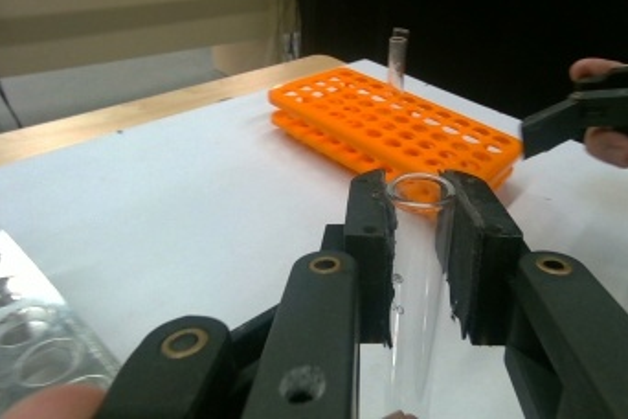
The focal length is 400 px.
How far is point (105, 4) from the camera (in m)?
1.308
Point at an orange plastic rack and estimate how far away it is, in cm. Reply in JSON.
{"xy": [370, 125], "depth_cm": 37.5}
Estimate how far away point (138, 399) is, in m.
0.049
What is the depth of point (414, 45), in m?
1.309
